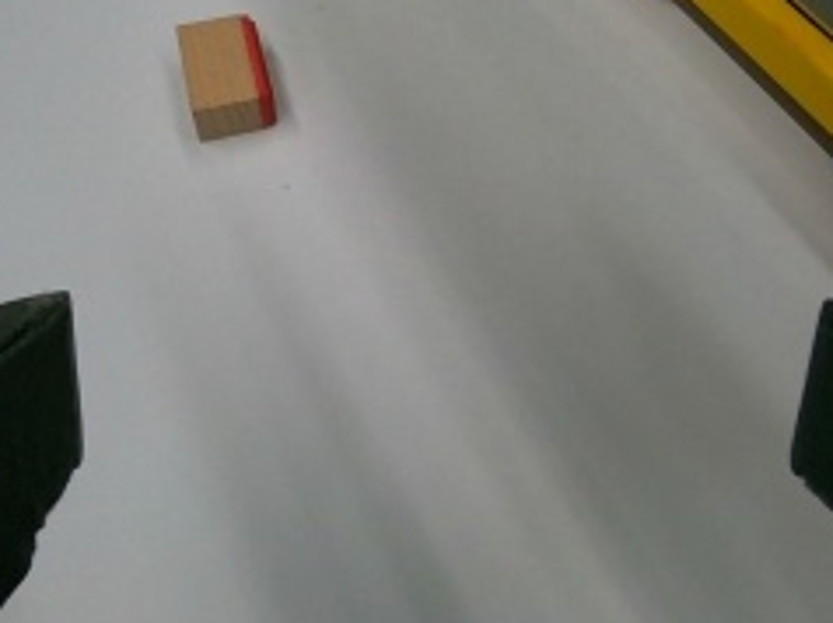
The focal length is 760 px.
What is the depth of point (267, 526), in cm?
18.2
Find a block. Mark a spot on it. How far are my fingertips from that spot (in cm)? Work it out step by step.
Where the fingertips would meet: at (419, 306), depth ~ 11.2 cm
Block: at (222, 78), depth ~ 22.8 cm
Forward = object depth - fingertip depth = 22.8 - 11.2 = 11.6 cm
Right of the fingertips ~ -5.0 cm
Down from the fingertips ~ -6.1 cm
Straight-line distance = sqrt(forward**2 + right**2 + down**2) = sqrt(11.6**2 + (-5.0)**2 + (-6.1)**2) = 14.0 cm
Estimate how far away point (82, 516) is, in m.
0.183
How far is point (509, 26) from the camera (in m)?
0.260
